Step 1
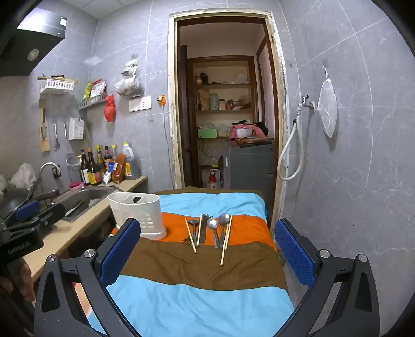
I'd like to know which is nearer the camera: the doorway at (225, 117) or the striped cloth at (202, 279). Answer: striped cloth
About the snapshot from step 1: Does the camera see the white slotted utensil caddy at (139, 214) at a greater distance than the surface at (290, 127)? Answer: No.
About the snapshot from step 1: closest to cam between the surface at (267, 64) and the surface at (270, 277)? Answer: surface at (270, 277)
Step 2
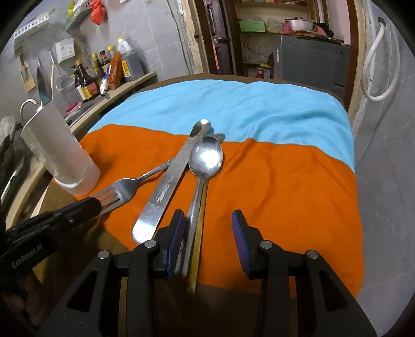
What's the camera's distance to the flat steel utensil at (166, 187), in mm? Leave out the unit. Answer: 154
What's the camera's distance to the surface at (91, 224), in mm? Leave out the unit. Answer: 135
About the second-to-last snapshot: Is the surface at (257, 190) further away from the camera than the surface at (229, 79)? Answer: No.
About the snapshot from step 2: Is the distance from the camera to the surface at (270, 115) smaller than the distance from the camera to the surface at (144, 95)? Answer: Yes.
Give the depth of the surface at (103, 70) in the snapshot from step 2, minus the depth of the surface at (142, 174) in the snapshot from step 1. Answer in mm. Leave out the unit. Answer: -454
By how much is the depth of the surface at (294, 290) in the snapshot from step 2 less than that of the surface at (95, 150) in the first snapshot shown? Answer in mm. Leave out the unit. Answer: 988
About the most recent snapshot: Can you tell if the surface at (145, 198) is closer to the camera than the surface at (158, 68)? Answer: Yes.
